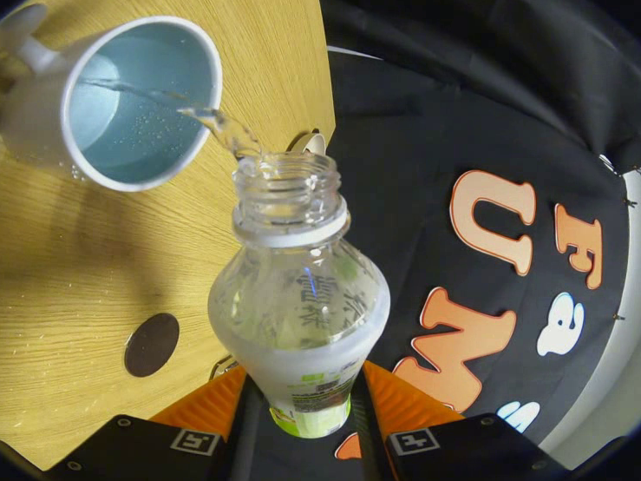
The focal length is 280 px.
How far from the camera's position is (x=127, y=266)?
22.9cm

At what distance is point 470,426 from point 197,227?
1.109ft

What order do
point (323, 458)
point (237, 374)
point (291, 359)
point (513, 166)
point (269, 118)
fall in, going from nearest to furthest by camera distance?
point (291, 359) → point (237, 374) → point (269, 118) → point (323, 458) → point (513, 166)

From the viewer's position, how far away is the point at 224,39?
20.0cm

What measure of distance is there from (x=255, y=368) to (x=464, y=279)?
0.71 meters

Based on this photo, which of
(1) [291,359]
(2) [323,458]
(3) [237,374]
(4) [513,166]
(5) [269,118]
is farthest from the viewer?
(4) [513,166]

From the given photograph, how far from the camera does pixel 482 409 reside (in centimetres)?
58.1

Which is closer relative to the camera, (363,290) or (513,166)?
(363,290)

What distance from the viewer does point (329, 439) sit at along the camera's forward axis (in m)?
0.59

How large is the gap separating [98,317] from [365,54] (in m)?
1.05

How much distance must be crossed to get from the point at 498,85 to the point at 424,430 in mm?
1110

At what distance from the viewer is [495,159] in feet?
2.47

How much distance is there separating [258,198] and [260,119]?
33.4 cm

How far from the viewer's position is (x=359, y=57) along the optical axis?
81.1 centimetres

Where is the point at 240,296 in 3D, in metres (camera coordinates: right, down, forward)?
(-0.024, 0.020, 0.083)

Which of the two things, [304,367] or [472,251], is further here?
[472,251]

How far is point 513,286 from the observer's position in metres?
0.66

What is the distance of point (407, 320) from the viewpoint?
652 millimetres

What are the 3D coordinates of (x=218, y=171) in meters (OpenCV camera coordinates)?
(-0.122, -0.096, 0.318)

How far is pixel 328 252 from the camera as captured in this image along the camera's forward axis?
0.08 metres

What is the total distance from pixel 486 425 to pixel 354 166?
767 mm

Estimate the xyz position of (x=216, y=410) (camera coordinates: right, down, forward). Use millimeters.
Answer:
(-40, 77, 88)

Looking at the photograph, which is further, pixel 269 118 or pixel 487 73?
pixel 487 73
